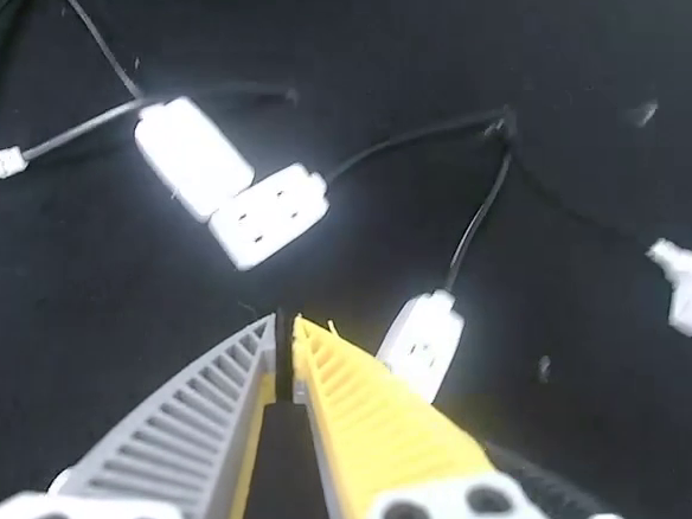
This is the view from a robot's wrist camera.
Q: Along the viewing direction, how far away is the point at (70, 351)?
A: around 8.8 in
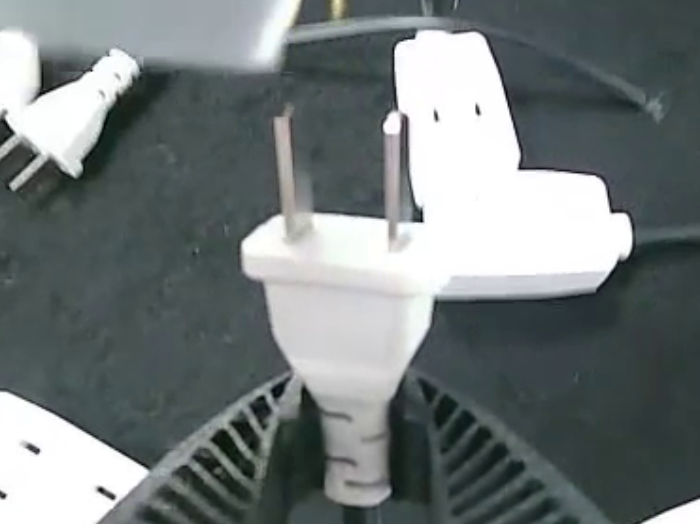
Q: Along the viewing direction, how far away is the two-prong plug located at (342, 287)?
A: around 4.1 in
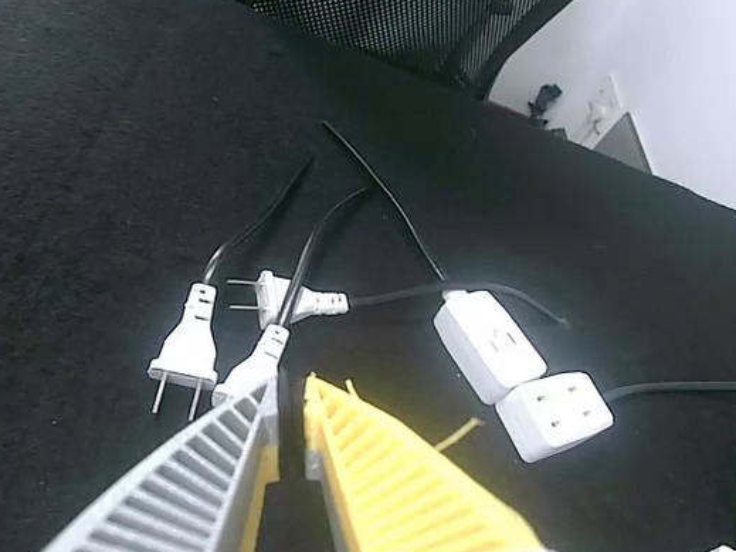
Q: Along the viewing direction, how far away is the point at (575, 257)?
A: around 15.0 in
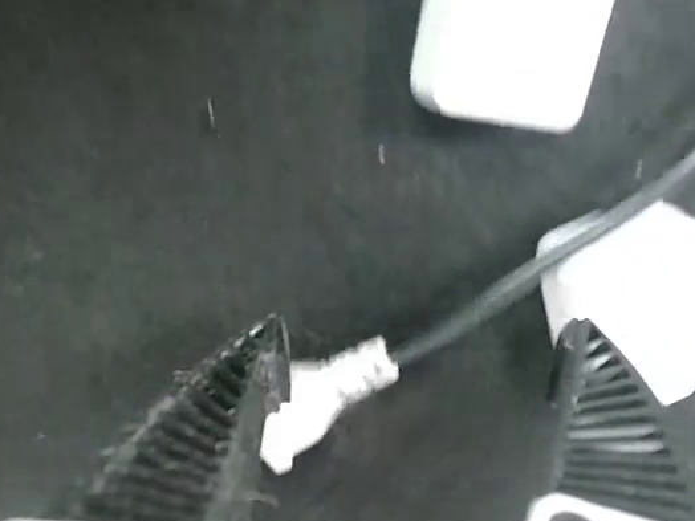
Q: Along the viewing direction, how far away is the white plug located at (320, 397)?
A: around 5.8 in
